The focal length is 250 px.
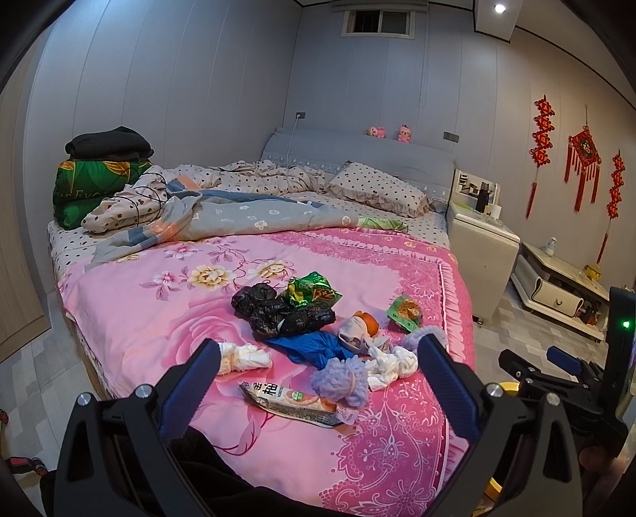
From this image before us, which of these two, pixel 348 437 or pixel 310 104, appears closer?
pixel 348 437

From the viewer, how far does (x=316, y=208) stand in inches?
44.73

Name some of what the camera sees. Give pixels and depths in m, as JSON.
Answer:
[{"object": "pink bedspread", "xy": [131, 318], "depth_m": 0.322}]

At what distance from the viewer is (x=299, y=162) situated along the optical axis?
90.15 inches

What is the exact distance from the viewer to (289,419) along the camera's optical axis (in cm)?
23.2

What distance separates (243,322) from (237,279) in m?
0.169

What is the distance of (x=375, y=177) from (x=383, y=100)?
3.538 ft

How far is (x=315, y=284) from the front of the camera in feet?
1.329

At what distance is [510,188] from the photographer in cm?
174.7

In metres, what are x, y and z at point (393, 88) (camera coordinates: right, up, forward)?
(0.789, 1.904, 1.924)

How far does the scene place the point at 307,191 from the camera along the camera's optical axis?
6.272 ft

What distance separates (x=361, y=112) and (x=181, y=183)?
2.040m

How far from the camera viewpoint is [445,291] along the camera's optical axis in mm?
554

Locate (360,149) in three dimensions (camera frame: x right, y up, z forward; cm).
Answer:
(41.0, 116.6, 210.7)

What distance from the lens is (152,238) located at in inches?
22.32

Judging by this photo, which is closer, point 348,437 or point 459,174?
point 348,437

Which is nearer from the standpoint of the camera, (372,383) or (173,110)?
(372,383)

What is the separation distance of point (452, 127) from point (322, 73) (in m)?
1.594
